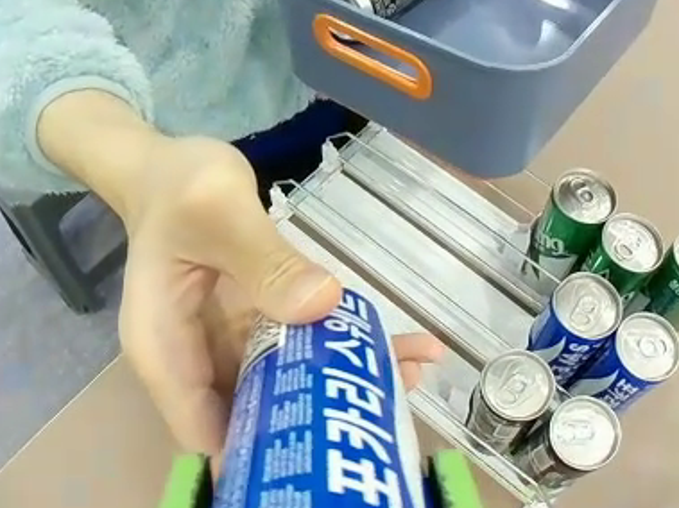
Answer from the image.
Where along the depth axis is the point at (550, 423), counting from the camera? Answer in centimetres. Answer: 40.8cm
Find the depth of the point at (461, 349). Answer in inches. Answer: 22.2in
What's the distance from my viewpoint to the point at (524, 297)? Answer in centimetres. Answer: 58.4cm
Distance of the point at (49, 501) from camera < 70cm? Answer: yes
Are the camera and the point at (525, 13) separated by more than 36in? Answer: no
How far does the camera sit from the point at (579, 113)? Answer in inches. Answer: 27.5in
